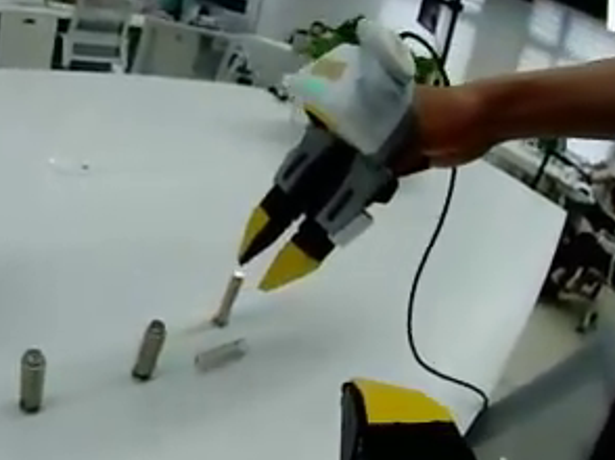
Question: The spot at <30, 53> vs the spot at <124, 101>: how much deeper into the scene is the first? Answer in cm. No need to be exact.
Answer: 140

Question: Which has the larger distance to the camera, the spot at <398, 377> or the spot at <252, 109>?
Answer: spot at <252, 109>

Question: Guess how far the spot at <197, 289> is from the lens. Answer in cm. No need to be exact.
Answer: 44

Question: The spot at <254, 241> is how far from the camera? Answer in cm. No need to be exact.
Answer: 35

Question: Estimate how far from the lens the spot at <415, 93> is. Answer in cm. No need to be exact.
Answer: 31

